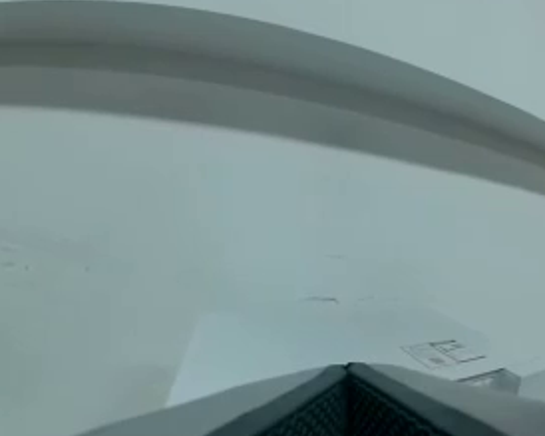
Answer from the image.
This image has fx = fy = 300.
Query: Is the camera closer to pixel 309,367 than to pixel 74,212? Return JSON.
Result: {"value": true}
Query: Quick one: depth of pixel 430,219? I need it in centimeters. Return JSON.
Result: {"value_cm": 67.8}
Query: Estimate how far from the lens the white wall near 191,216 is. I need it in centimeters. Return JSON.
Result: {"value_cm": 60.6}
